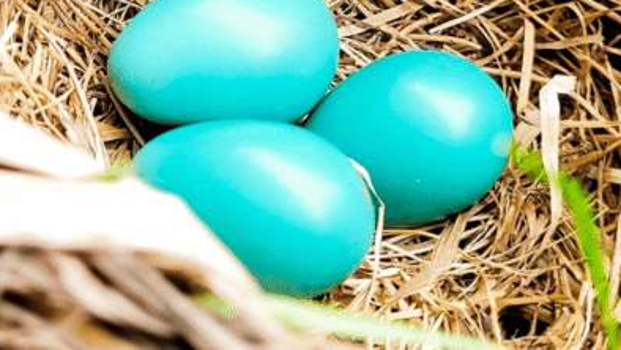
Question: How long is it, the egg @ column 268, row 199?
Answer: 1.1 inches

Question: Where along the depth axis is the egg @ column 268, row 199, counting from the camera?
Answer: 9.3 inches

